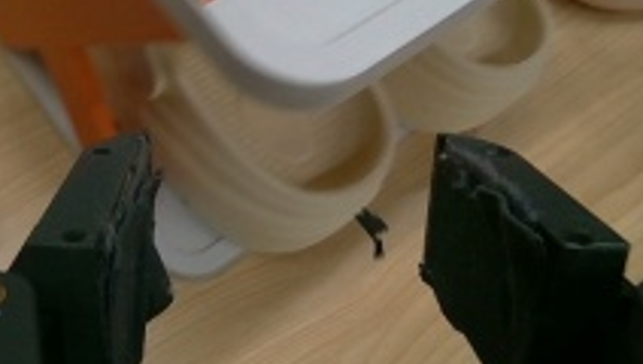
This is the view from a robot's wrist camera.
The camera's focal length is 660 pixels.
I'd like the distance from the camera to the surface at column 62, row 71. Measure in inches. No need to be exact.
I'd estimate 9in.

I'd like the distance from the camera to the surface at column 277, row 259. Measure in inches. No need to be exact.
I'd estimate 12in.

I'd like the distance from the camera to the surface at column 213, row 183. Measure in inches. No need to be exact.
I'd estimate 10in.

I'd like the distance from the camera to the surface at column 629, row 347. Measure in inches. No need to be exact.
I'd estimate 3in.

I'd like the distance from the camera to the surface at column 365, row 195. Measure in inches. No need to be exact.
I'd estimate 11in.

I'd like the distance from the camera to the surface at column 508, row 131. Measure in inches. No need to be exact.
I'd estimate 15in.

